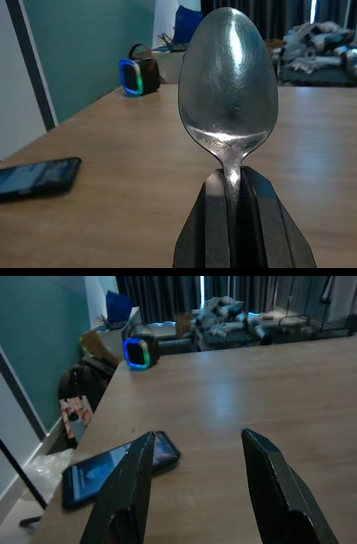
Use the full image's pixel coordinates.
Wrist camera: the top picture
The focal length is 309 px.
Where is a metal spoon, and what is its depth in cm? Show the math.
Pixel: (227, 85)
Endpoints: (183, 123), (274, 123)
Size in the image = 274 - 183 = 91 px
Real size ≈ 3.9 cm
Distance = focal length · real size / size in the image = 309 · 3.9 / 91 = 13.2 cm
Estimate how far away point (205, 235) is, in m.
0.071
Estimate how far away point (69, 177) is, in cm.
37.6
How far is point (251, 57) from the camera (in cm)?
12.4
